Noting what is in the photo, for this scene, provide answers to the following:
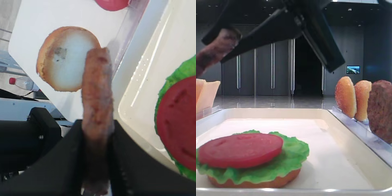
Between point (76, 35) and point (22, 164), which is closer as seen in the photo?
point (76, 35)

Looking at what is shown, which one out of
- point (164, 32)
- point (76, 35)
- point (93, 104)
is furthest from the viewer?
point (76, 35)

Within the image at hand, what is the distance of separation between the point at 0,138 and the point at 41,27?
10.91 inches

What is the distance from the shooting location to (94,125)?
3.81 inches

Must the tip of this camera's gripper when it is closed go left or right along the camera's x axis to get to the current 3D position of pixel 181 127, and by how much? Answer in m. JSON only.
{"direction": "right", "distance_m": 0.078}

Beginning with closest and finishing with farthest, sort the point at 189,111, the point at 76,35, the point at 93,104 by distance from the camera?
the point at 93,104, the point at 189,111, the point at 76,35

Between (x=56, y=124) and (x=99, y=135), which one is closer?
(x=99, y=135)

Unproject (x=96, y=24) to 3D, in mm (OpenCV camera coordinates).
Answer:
(-3, -124, 333)

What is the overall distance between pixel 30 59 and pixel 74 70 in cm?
27.3

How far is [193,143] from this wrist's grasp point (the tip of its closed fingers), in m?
0.101

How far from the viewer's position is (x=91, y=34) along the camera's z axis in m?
0.276

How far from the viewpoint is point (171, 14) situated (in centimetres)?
23.6

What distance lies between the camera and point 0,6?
2.939m

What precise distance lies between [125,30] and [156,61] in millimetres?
67

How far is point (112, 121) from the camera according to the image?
101mm

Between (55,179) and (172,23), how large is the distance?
0.753ft

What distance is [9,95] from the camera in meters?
1.032

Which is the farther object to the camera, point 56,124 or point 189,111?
point 56,124

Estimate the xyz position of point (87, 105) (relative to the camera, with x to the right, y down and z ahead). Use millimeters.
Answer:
(-5, 4, 97)

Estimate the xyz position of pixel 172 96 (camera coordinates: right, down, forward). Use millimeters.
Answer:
(72, -2, 195)

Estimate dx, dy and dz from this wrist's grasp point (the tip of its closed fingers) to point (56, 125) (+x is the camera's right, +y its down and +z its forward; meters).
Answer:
(-0.084, 0.035, 0.289)

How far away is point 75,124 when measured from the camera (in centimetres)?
11.0

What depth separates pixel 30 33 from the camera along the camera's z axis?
52.1cm

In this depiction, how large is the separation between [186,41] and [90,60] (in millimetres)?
158

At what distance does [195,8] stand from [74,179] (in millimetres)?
223

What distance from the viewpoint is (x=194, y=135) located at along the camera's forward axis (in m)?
0.177

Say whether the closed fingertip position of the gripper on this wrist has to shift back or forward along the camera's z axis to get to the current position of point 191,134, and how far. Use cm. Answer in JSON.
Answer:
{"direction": "forward", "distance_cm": 5.5}
